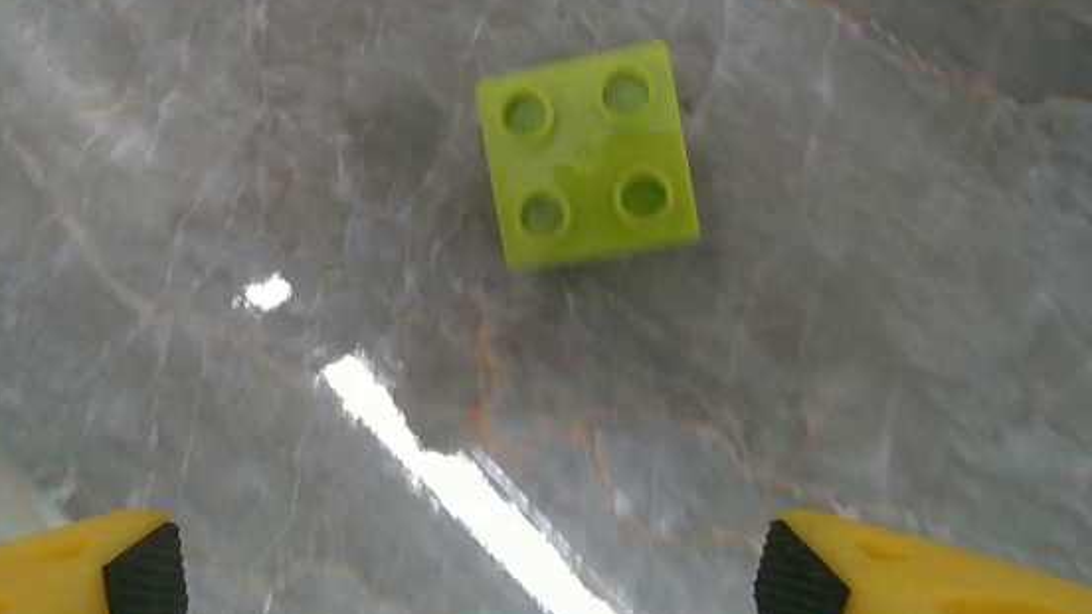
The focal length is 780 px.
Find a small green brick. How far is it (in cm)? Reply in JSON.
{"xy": [588, 155], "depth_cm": 12.4}
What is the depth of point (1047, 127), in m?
0.13
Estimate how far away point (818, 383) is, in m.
0.14
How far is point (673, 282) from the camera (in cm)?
14.2
